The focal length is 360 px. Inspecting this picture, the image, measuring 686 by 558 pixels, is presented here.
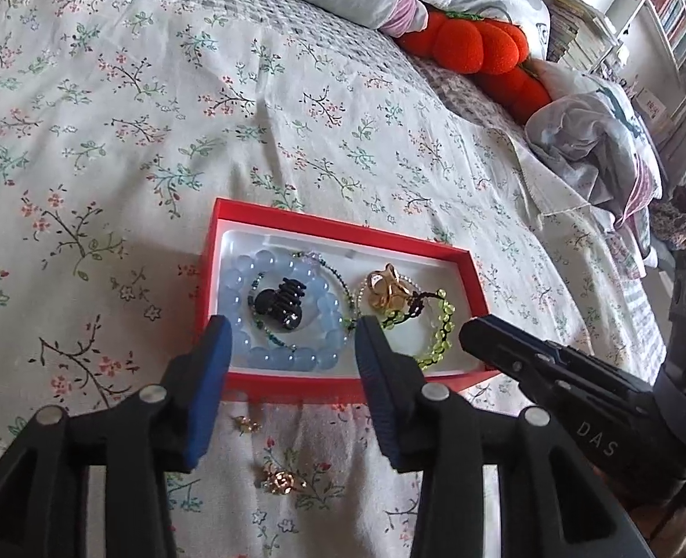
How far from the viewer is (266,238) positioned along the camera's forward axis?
0.192 meters

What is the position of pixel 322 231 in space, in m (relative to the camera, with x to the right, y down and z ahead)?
(-0.012, -0.027, 0.205)

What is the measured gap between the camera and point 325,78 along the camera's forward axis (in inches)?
14.56

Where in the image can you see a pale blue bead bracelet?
(284, 359)

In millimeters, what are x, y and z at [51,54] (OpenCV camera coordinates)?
(-287, -220, 214)

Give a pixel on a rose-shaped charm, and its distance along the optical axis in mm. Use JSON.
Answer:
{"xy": [281, 481], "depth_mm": 172}

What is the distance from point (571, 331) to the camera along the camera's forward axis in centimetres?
39.9

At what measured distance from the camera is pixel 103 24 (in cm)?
23.2

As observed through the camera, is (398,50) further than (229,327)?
Yes

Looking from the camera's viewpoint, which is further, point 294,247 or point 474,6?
point 474,6

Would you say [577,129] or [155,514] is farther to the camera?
[577,129]

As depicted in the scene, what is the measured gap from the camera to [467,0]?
64.1 cm

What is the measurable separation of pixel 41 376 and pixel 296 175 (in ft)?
0.769

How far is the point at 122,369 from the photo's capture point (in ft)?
0.504

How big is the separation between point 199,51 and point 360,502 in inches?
15.96

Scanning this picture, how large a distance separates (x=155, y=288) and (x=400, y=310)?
5.60 inches

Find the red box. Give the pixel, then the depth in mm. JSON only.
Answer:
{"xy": [471, 280], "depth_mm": 242}

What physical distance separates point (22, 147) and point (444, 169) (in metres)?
0.468

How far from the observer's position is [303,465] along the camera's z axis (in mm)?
182

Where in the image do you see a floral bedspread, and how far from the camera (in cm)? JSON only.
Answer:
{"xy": [75, 150], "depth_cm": 18.7}

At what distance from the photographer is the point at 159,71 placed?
275mm
